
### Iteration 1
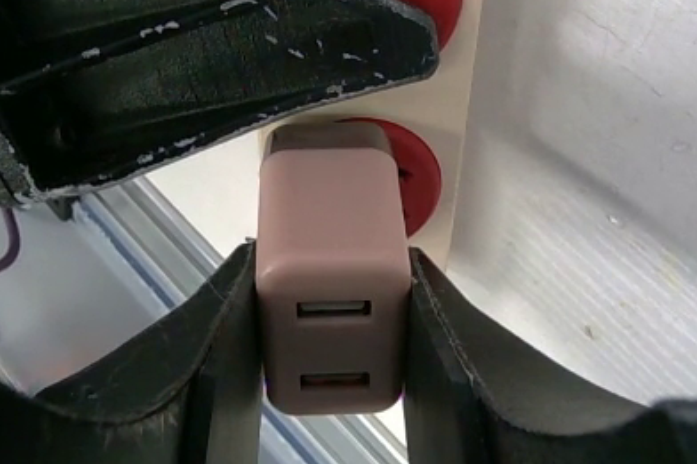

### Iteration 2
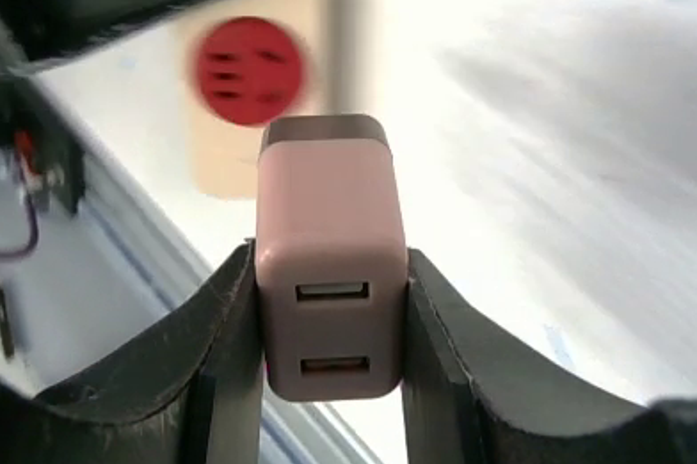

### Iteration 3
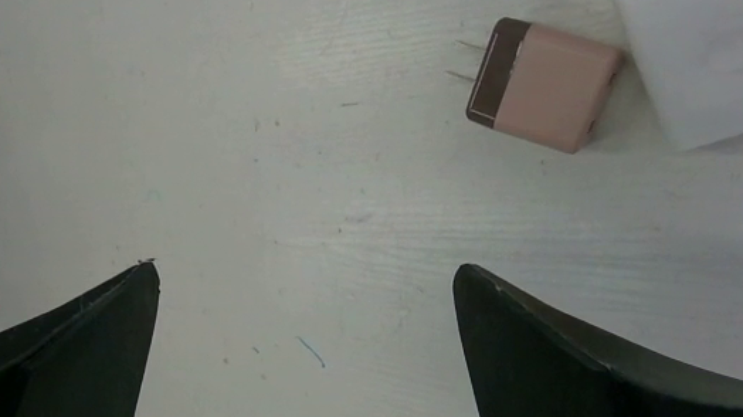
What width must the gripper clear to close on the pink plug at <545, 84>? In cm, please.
I'd put it at 4.6 cm.

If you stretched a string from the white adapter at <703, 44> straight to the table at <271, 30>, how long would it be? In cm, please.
Looks like 20.0 cm.

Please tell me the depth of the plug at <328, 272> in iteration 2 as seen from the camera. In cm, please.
It's roughly 11.8 cm from the lens.

